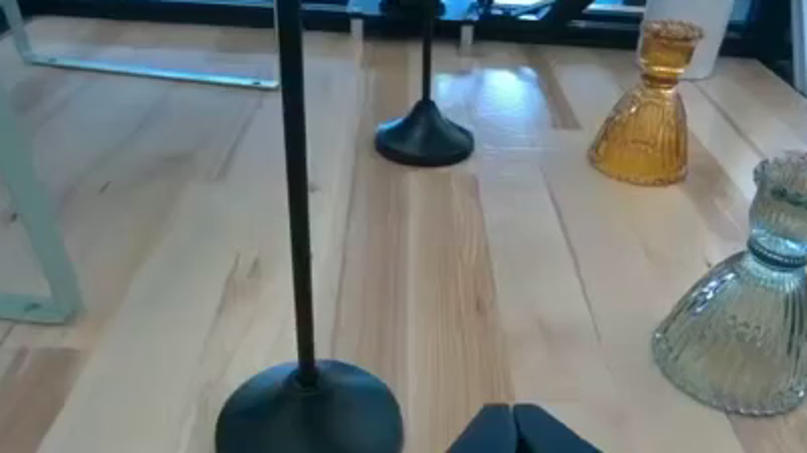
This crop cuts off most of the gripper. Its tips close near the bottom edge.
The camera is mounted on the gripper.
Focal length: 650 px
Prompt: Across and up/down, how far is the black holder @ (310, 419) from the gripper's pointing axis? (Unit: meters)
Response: left by 0.063 m, down by 0.058 m

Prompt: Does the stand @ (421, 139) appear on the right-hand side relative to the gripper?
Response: no

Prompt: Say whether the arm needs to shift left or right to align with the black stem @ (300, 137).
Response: left

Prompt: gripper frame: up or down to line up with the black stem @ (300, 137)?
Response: up

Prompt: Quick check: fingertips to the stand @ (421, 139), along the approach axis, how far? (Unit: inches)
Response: approx. 14.3 in

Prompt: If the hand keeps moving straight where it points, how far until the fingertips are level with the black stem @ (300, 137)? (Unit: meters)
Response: approx. 0.093 m

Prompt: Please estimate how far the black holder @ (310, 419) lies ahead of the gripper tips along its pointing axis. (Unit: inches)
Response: approx. 4.5 in

